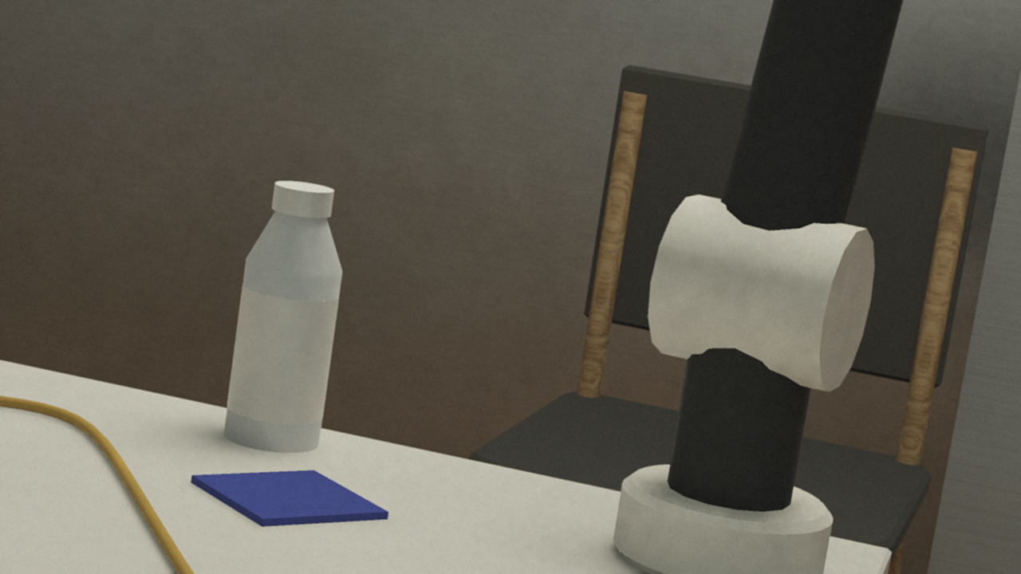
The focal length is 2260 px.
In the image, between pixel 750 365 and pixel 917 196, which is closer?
pixel 750 365

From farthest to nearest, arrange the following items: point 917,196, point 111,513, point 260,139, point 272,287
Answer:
1. point 260,139
2. point 917,196
3. point 272,287
4. point 111,513

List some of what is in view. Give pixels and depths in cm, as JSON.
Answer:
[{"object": "tile", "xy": [289, 497], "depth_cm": 105.7}]

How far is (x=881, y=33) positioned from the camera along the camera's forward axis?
3.403ft

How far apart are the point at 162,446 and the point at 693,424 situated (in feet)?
0.89

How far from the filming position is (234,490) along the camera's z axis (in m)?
1.05

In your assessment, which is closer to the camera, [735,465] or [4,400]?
[735,465]

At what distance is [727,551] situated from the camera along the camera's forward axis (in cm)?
101.4

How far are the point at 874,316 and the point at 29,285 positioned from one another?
5.929 feet

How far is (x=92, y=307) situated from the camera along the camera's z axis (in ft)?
12.64

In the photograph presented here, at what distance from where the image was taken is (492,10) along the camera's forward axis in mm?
3582

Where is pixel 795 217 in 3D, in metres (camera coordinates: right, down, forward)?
(0.128, -0.031, 1.019)

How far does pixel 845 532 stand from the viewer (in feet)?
7.31

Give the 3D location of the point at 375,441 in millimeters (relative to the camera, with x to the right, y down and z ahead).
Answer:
(-72, 82, 1200)

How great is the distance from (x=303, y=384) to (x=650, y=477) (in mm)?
192

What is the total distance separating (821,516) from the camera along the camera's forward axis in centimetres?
104.2

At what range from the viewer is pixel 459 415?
3.68 metres

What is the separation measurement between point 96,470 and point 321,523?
0.12 m
